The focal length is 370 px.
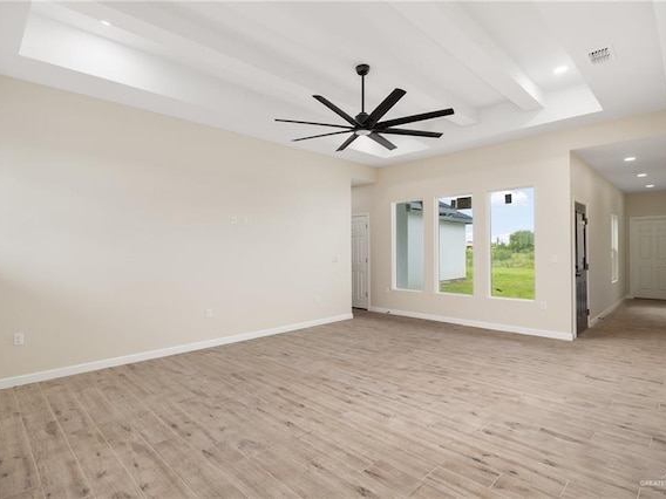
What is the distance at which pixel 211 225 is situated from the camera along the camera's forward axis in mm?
5190

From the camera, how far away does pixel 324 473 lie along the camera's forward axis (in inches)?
85.5

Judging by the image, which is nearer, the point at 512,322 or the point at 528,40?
the point at 528,40

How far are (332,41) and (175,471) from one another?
359 centimetres

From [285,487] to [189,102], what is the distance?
4.04 metres

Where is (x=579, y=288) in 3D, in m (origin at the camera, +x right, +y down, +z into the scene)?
(3.85, 0.61, 5.81)

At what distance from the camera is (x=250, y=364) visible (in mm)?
4278

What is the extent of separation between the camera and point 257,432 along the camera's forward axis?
2670mm

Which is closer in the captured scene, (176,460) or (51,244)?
(176,460)

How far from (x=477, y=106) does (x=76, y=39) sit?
497cm

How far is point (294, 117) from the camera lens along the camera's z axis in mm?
5272

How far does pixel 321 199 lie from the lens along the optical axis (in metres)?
6.72

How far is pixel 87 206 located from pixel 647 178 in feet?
32.5

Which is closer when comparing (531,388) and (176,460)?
(176,460)

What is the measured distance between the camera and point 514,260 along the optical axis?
610 centimetres

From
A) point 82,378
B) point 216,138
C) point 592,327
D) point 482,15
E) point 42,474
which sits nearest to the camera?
point 42,474

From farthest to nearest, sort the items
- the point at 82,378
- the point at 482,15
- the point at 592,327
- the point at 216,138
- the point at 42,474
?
the point at 592,327 → the point at 216,138 → the point at 82,378 → the point at 482,15 → the point at 42,474

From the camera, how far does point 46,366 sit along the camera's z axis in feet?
12.5

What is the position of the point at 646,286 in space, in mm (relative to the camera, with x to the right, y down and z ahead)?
(7995, 941, 9494)

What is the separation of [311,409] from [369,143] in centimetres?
484

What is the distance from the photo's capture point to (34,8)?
3.21 metres

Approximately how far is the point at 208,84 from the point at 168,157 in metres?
1.05

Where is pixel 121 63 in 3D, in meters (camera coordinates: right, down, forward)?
(-2.19, -1.93, 3.84)
